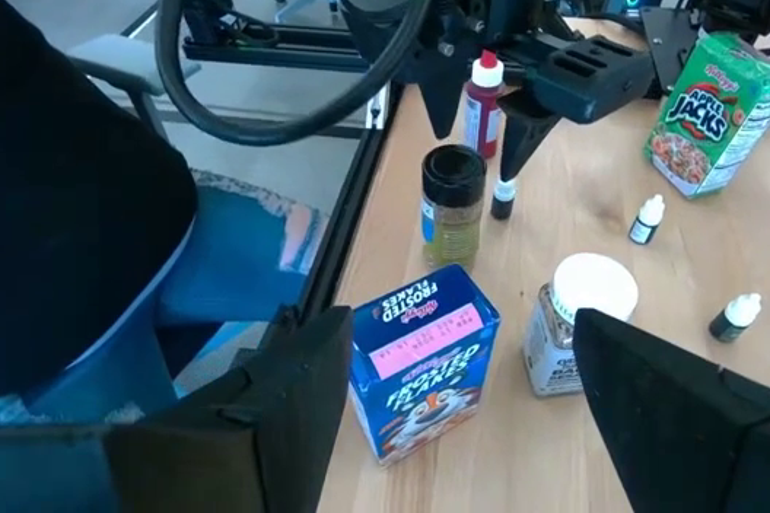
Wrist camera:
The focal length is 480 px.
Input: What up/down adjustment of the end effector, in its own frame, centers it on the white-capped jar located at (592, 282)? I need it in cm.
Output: The up/down move of the end effector in its own frame that lines it up with the white-capped jar located at (592, 282) is 5.1 cm down.
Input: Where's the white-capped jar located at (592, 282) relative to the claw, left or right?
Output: That's right.
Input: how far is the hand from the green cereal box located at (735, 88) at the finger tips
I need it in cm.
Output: I estimate 38.4 cm.
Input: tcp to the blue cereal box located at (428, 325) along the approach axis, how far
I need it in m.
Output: The blue cereal box located at (428, 325) is 0.095 m ahead.
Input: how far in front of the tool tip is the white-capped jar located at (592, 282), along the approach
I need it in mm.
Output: The white-capped jar located at (592, 282) is 138 mm ahead.
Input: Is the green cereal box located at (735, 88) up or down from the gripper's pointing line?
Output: In the tool frame, pointing straight at the green cereal box located at (735, 88) requires the gripper to move up.
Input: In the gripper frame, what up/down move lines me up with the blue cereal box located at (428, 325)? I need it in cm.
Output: In the gripper frame, the vertical correction needed to align with the blue cereal box located at (428, 325) is 5.3 cm down.
